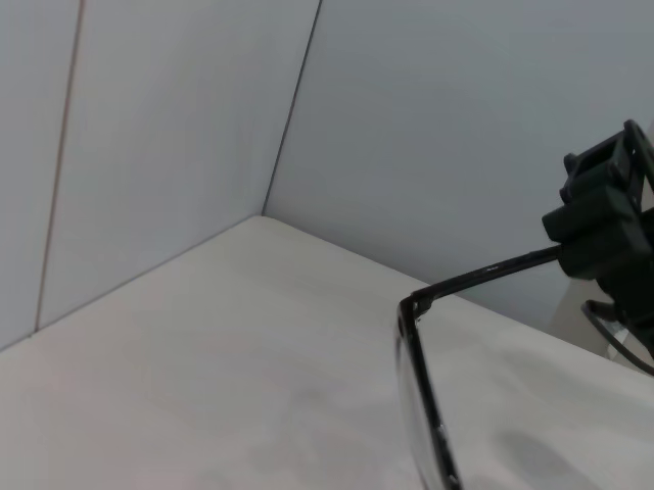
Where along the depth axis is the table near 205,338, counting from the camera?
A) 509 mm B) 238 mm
A
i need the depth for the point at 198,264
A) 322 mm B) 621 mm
B
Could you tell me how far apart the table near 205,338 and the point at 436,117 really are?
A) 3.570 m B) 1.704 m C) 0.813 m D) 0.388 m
D
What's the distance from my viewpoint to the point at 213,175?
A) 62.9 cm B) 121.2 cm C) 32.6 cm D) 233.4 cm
A
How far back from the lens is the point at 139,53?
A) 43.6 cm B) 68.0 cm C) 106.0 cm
A
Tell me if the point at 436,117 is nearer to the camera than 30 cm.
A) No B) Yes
A
